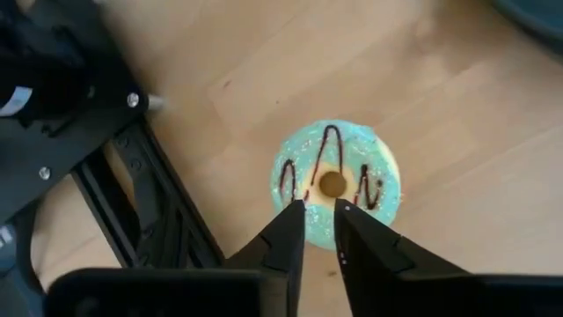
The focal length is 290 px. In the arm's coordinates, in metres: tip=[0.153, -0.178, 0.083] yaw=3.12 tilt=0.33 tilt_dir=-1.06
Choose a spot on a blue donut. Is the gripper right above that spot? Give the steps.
Blue donut: at (345, 157)
Spot straight below the gripper: (322, 179)
Offset right in the picture ≈ 0.016 m
Offset up in the picture ≈ 0.017 m
Picture right, in the arm's axes = (cos(yaw), sin(yaw)) = (cos(3.12), sin(3.12)) = (-1.000, 0.022)
Picture up, in the arm's axes = (-sin(yaw), cos(yaw)) = (-0.022, -1.000)
Move = offset right × picture right + offset up × picture up = 0.016 × (-1.000, 0.022) + 0.017 × (-0.022, -1.000) = (-0.016, -0.017) m
New position = tip + move = (0.153, -0.178) + (-0.016, -0.017) = (0.137, -0.195) m
Distance to move = √((-0.016)² + (-0.017)²) = 0.023 m
Lined up (within 0.02 m)? 0.023 ≥ 0.02, so no
